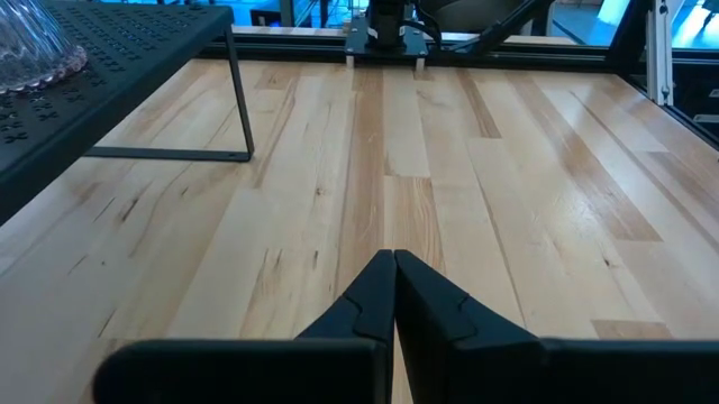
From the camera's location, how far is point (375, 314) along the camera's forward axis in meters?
0.066

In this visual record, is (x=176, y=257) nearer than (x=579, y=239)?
Yes

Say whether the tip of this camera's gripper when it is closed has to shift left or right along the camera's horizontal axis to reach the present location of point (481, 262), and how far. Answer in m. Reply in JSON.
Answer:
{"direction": "right", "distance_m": 0.081}

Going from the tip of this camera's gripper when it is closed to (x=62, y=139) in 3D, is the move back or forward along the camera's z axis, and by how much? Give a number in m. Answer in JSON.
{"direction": "forward", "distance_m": 0.024}

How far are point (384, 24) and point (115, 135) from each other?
1.313 feet

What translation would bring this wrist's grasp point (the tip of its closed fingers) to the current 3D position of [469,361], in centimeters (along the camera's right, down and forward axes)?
(0.5, 0.3, -5.8)

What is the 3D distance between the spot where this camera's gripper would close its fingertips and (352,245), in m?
0.179

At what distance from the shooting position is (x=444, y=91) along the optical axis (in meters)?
0.521

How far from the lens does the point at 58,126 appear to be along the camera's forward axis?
136mm

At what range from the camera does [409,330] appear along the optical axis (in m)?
0.084

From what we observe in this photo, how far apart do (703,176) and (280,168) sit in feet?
1.415

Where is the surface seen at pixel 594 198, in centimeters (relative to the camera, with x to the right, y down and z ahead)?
(21.9, -0.8, 33.9)

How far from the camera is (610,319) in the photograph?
24.0 cm

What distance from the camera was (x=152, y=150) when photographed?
1.261 feet

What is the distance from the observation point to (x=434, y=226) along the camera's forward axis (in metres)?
0.306

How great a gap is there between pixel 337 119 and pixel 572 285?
12.17 inches

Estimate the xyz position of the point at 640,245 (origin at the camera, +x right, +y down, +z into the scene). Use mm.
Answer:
(227, 32, 293)

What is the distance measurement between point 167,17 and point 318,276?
0.217 m

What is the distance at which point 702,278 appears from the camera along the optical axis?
267 mm

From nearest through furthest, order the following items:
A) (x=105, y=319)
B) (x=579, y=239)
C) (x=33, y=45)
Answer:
(x=33, y=45) < (x=105, y=319) < (x=579, y=239)

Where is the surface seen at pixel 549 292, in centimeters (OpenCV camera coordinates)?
(13.3, 6.1, 25.6)

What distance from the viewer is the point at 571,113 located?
1.552ft

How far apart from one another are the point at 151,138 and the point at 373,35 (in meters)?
0.361

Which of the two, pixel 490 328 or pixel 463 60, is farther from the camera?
pixel 463 60

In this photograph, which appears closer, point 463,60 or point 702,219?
point 702,219

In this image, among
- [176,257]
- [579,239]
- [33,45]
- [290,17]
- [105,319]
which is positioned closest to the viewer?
[33,45]

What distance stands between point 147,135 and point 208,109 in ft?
0.274
